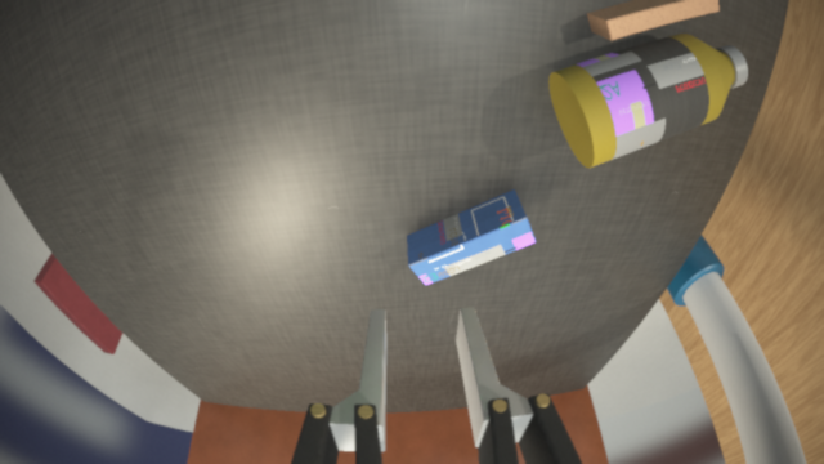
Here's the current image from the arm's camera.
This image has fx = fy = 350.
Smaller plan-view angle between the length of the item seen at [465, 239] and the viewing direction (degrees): 64°
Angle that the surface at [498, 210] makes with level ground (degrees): 90°
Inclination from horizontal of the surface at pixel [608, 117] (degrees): 22°
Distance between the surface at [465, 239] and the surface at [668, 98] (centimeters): 17 centimeters
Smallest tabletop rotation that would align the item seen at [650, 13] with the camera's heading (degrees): 66°
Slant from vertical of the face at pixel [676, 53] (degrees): 24°
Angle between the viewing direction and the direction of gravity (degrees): 43°
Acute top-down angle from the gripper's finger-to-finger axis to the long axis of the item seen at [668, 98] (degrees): 27°
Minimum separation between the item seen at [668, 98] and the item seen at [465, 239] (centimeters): 5 centimeters
